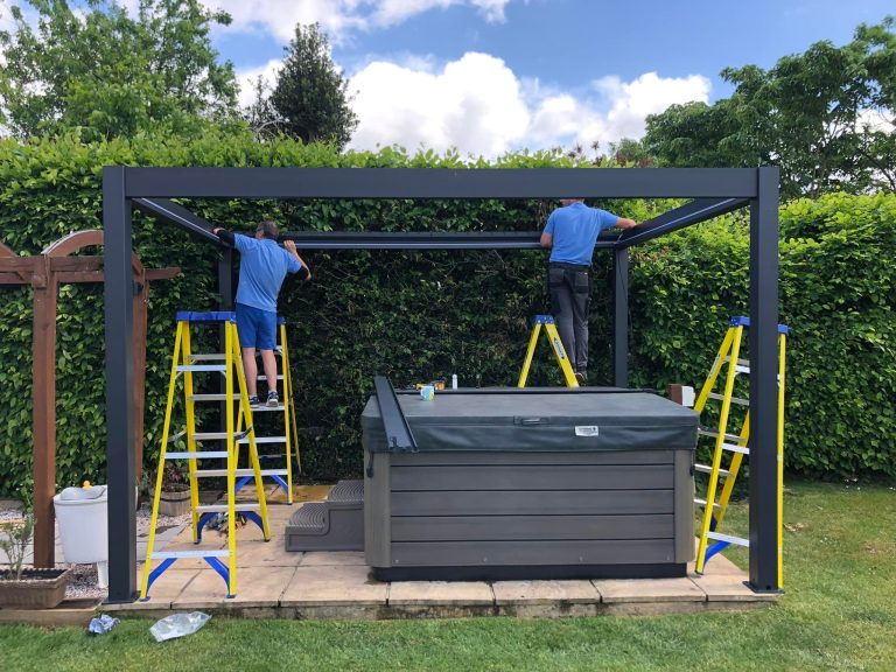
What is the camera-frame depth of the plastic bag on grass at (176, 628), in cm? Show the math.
Edge pixels: (150, 632), (211, 617)
Real size parallel to the image plane ≈ 28.3 cm
Apparent size = √((211 - 150)² + (632 - 617)²) = 63 px
Focal length ≈ 590 px
Depth = focal length × real size / apparent size = 590 × 28.3 / 63 = 265.0 cm
